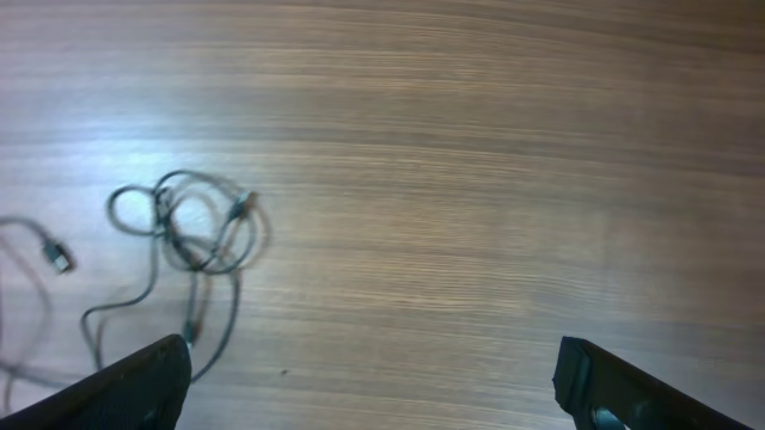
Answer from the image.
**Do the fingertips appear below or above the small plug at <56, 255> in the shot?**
Below.

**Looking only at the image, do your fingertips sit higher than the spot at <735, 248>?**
No.

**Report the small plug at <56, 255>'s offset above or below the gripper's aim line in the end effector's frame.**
4.6 in down.

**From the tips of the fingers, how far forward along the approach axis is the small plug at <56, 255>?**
Approximately 9.5 in.

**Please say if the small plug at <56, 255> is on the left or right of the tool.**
Left.

